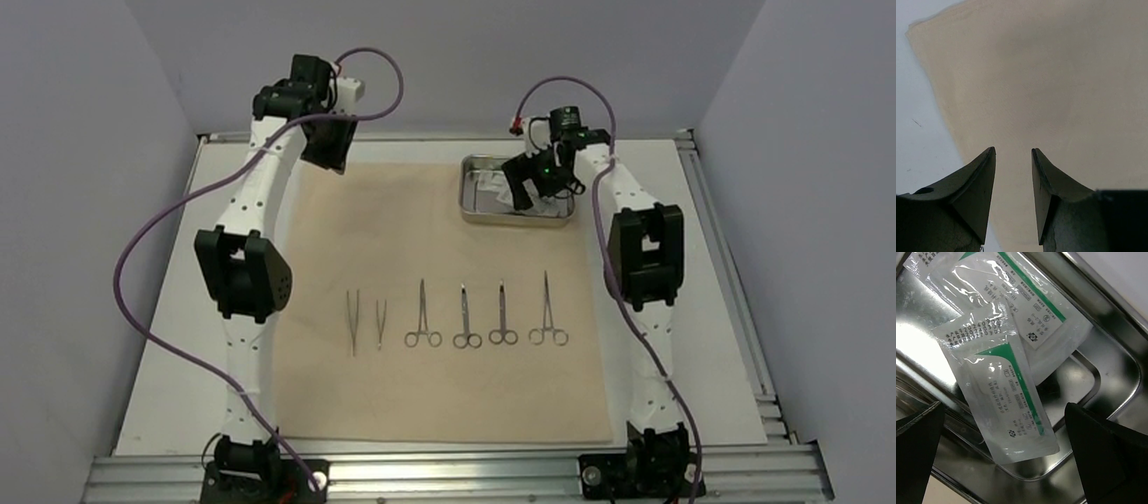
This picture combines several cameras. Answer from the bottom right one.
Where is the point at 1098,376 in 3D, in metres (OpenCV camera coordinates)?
(0.058, -0.001, 0.162)

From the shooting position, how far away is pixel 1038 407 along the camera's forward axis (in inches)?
6.23

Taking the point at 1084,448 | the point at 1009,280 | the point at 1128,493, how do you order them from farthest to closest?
the point at 1009,280
the point at 1084,448
the point at 1128,493

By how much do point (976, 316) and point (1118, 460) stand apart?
0.114 m

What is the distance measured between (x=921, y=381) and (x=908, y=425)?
0.073 metres

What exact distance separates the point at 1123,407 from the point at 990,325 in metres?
0.118

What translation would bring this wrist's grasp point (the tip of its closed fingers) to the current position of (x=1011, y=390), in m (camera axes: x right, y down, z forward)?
(0.008, -0.009, 0.004)

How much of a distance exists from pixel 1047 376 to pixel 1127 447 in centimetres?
8.6

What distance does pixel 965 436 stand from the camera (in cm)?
17.6

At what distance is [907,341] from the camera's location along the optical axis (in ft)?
0.494

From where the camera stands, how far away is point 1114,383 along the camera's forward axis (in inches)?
6.43

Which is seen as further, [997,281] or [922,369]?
[922,369]

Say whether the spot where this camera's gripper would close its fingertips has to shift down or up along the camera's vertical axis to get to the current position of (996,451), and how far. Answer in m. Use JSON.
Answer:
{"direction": "down", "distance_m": 0.043}

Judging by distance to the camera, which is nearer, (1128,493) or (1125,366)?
(1128,493)

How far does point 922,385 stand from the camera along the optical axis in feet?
0.528

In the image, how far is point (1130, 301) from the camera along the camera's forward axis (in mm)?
149

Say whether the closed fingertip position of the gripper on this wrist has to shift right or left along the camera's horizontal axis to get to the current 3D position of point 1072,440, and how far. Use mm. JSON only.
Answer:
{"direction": "right", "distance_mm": 47}

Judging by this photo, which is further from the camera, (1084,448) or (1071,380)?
(1071,380)

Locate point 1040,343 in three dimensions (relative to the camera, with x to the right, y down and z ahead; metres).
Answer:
(0.013, -0.024, 0.145)

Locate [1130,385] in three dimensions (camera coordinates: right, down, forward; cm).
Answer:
(8.2, 0.5, 16.3)

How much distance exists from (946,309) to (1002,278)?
1.77 inches

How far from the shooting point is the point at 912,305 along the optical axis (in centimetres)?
14.3

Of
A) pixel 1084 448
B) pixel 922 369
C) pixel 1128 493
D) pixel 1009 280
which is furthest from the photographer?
pixel 922 369

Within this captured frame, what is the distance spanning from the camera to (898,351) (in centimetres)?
15.3

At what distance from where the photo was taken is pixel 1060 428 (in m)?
0.173

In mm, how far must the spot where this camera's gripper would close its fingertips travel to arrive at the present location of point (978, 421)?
29

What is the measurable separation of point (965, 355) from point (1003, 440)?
0.244 ft
